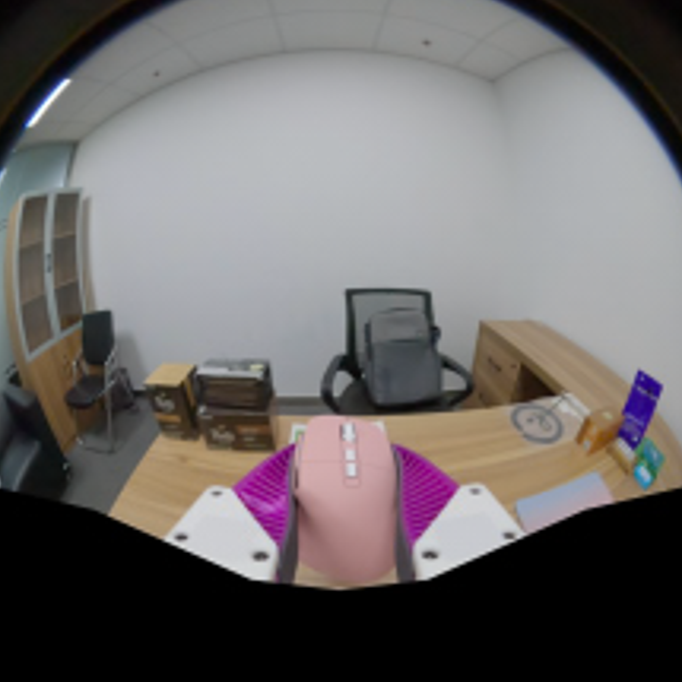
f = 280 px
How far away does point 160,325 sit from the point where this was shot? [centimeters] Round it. ~171 centimeters
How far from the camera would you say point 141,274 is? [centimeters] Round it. ~157 centimeters
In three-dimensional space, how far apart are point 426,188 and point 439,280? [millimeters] ~597 millimeters
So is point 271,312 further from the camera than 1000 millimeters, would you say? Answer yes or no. Yes
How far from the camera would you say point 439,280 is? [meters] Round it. ~1.68 meters
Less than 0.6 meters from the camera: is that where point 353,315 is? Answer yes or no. No
